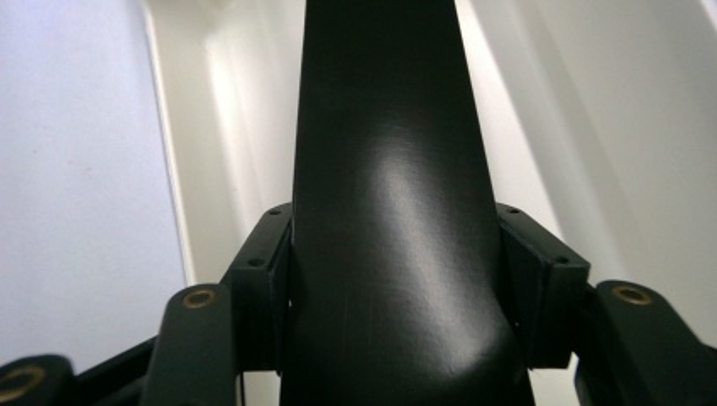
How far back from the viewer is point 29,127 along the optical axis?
18.9 cm

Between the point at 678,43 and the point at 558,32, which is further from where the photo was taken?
the point at 558,32

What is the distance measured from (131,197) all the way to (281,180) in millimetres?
76

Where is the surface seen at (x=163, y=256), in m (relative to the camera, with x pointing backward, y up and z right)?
(-0.179, -0.026, -0.095)

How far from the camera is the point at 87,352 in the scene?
0.168m

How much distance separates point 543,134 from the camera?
0.666 feet

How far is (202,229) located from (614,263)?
0.664 feet

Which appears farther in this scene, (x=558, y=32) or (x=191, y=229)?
(x=558, y=32)

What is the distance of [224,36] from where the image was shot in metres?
0.205

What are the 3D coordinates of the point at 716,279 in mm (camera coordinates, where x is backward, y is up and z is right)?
(-145, -31, 142)

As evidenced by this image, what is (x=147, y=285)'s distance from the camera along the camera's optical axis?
17.6 cm

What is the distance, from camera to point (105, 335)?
0.170m

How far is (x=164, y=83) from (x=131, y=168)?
48 mm

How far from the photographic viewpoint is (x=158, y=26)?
17.9 cm

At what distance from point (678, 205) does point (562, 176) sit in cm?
5.5

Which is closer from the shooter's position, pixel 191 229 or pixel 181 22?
pixel 191 229

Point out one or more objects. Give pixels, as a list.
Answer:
- box (389, 220)

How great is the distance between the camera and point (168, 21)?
183 mm
